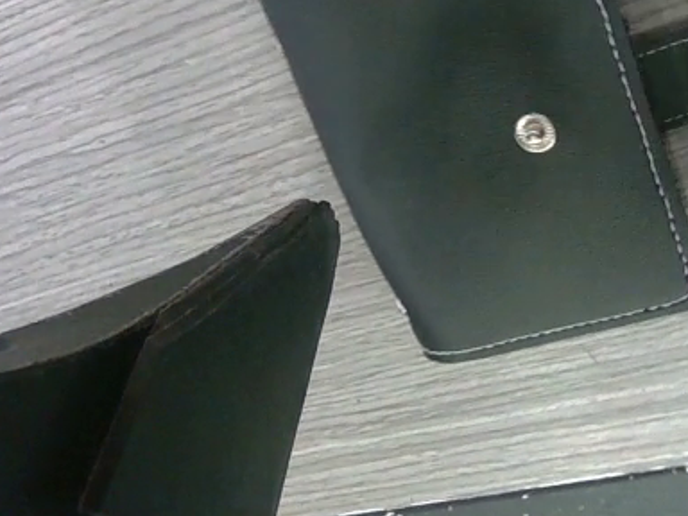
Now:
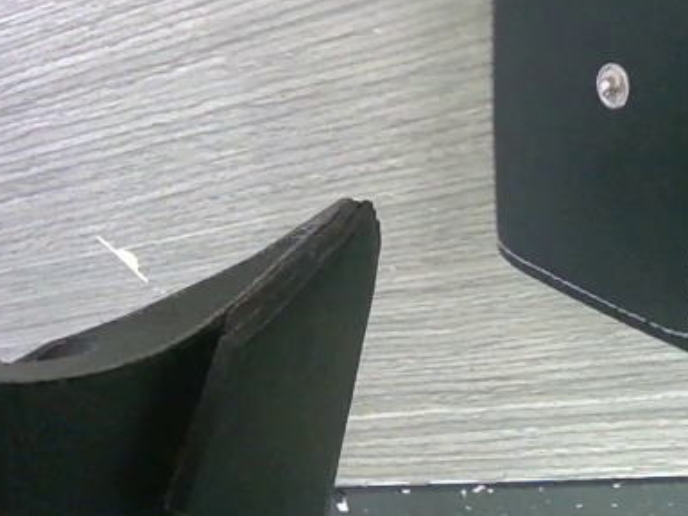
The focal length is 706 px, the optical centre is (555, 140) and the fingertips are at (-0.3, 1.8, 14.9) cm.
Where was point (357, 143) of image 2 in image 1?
[193, 184]
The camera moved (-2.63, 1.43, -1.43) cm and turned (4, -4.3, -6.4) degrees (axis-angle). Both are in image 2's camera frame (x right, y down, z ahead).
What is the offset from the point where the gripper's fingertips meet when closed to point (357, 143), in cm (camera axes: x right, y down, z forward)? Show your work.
In image 1: (193, 184)
Lens distortion: small
Corrected for the turn = (193, 184) rotated by (-4, 4.3, 6.4) degrees = (251, 195)
Disparity in x = 251 − 357 = -106 px
Pixels from centre = 251 − 555 = -304 px
Depth = (focal length × move right − pixels from centre × move ahead) ÷ disparity = (706 × (-2.63) − (-304) × (-1.43)) ÷ (-106) = (-1856.78 − 434.72) ÷ (-106) = -2291.5 ÷ (-106) = 21.6 cm
Right of the camera = (x − centre x) × depth ÷ focal length = (357 − 555) × 21.6 ÷ 706 = -6.1 cm
Down from the camera = (y − centre y) × depth ÷ focal length = (143 − 140) × 21.6 ÷ 706 = 0.1 cm
Offset = (right, down, depth) − fingertips = (-6.1, 0.1, 21.6) − (-0.3, 1.8, 14.9) = (-5.8, -1.7, 6.7) cm
Would closing now pinch that exact spot? no
